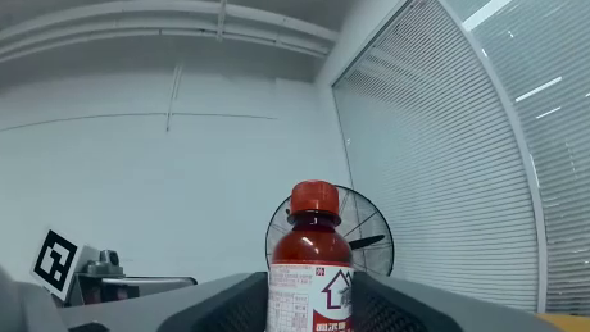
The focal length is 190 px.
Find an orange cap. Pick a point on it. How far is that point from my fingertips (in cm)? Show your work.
Where the fingertips would meet: at (298, 270), depth ≈ 10.7 cm
Orange cap: at (309, 196), depth ≈ 11.6 cm
Ahead = object depth - fingertip depth = 11.6 - 10.7 = 0.9 cm
Right of the fingertips ≈ 0.6 cm
Down from the fingertips ≈ -4.3 cm
Total distance = √(ahead² + right² + down²) = √(0.9² + 0.6² + (-4.3)²) = 4.4 cm
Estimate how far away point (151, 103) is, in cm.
123.0
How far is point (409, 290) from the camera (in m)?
0.08
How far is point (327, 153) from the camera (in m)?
1.71
